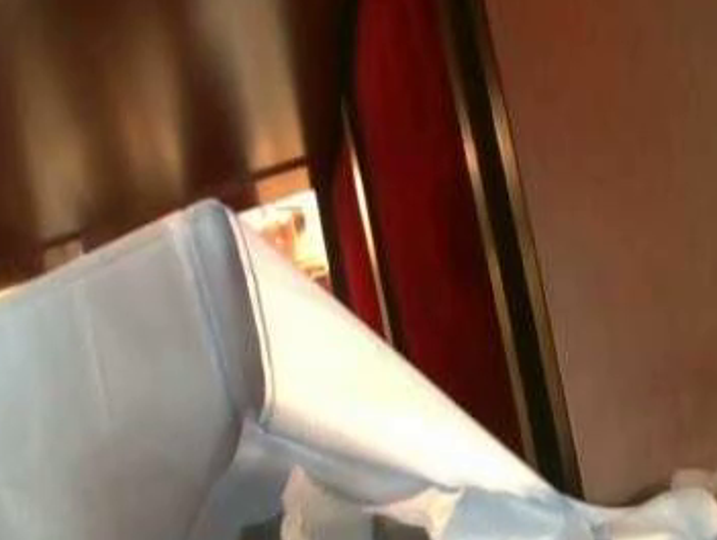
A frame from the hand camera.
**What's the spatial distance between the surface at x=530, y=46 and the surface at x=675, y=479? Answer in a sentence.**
I'd say 152 millimeters.

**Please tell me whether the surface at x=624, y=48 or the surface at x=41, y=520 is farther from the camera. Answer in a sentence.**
The surface at x=624, y=48 is more distant.

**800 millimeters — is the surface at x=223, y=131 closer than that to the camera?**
no

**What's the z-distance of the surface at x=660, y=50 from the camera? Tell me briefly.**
Somewhere near 316 millimeters.

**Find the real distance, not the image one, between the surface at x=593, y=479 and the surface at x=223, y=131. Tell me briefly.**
roughly 814 millimeters

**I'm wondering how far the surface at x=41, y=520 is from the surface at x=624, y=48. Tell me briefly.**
~289 millimeters

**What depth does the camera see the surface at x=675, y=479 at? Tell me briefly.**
Roughly 287 millimeters from the viewpoint.

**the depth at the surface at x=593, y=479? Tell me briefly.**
Depth: 284 millimeters.

